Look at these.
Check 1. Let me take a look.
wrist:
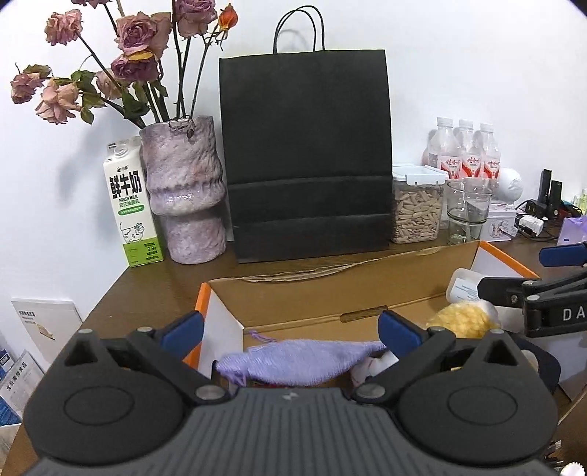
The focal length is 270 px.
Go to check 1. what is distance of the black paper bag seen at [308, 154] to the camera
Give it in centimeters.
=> Approximately 38.5 cm.
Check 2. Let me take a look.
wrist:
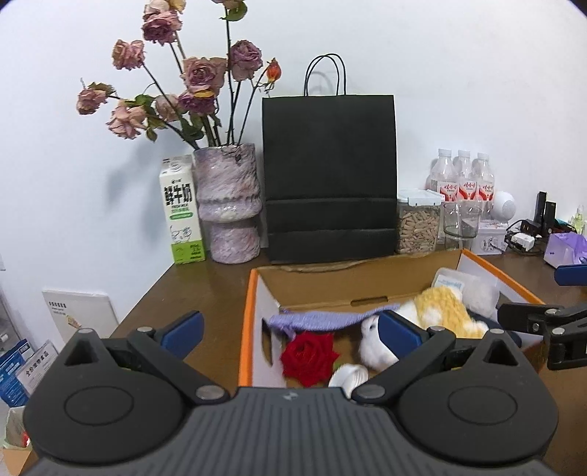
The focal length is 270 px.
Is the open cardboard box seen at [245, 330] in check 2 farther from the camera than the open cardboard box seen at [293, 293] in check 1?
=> No.
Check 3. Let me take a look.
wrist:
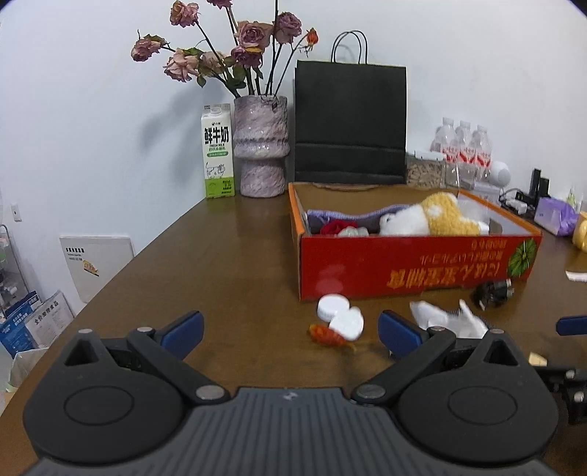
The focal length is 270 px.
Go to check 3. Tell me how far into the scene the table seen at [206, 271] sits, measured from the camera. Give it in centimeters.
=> Approximately 32.4 cm.
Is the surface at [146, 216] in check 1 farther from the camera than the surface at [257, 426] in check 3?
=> Yes.
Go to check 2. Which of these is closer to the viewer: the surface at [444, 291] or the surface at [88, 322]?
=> The surface at [444, 291].
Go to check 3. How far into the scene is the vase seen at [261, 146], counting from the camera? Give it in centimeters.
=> Approximately 57.4 cm.
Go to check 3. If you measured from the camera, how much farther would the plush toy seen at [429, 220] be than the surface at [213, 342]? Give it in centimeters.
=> Approximately 9.0 cm.
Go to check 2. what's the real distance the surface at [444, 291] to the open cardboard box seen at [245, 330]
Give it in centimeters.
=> Approximately 19.4 cm.
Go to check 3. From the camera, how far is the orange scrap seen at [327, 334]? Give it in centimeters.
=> Approximately 20.8 cm.
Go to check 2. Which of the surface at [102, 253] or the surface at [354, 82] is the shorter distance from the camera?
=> The surface at [354, 82].
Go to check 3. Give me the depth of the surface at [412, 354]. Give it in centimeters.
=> Approximately 7.6 cm.
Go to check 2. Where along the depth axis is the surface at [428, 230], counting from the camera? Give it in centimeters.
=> Approximately 52.5 cm.
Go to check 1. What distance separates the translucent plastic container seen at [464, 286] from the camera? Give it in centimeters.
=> Approximately 23.6 cm.
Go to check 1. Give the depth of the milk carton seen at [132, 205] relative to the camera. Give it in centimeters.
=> Approximately 41.6 cm.
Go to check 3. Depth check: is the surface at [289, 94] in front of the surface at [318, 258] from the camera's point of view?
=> No.
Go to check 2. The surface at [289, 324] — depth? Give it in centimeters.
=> Approximately 27.6 cm.
